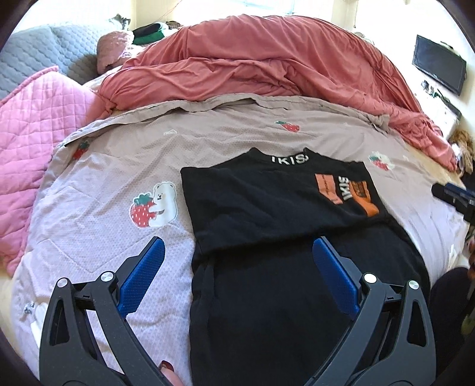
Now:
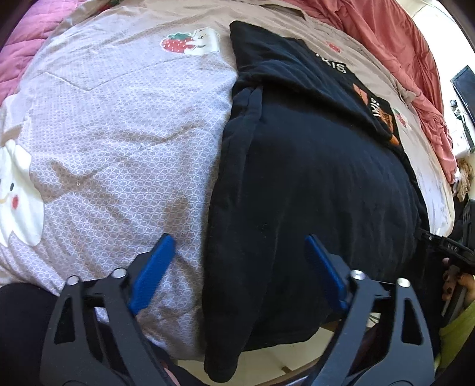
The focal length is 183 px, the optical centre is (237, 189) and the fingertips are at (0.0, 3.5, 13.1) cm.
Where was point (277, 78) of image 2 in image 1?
[224, 248]
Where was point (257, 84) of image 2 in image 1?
[209, 257]
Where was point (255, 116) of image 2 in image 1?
[208, 300]
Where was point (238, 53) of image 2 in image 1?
[191, 214]
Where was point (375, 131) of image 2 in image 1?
[345, 227]
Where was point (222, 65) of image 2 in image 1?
[181, 235]
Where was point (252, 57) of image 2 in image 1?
[203, 219]
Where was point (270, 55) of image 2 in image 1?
[218, 209]
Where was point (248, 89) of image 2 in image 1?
[202, 265]
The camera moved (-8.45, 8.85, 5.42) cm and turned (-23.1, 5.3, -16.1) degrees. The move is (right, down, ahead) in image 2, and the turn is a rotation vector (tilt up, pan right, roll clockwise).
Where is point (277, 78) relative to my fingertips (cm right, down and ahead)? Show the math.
Match in image 1: (224, 248)
Lens distortion: too large to triangulate
Estimated depth ~ 16.1 cm
Right of the camera ~ 4.1 cm
Down from the camera ~ -11.5 cm
From the fingertips = (right, down, depth) - fingertips = (4.1, -11.5, 16.1) - (0.0, 3.5, 13.1) = (4.1, -15.0, 3.0) cm
Between the fingers? no
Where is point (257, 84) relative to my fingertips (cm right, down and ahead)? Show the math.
Match in image 1: (209, 257)
Lens distortion: too large to triangulate
Estimated depth ~ 16.4 cm
Right of the camera ~ 2.1 cm
Down from the camera ~ -10.7 cm
From the fingertips = (right, down, depth) - fingertips = (2.1, -10.7, 16.4) - (0.0, 3.5, 13.1) = (2.1, -14.2, 3.3) cm
Between the fingers? no
